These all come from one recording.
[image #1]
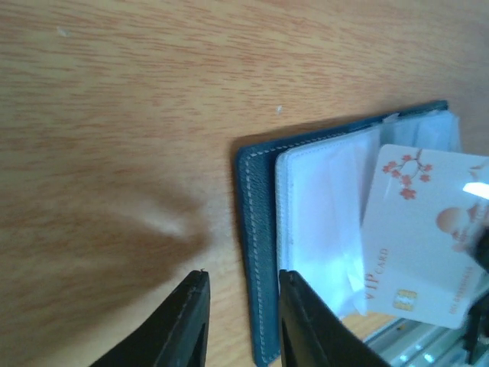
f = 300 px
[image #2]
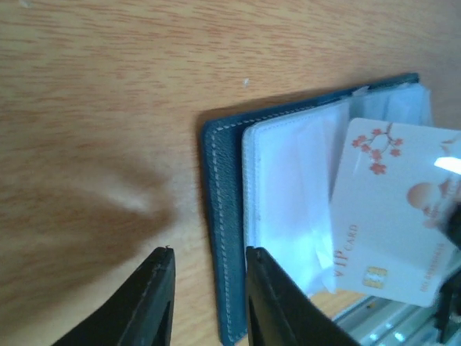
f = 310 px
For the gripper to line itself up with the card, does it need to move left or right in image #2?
right
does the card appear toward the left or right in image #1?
right
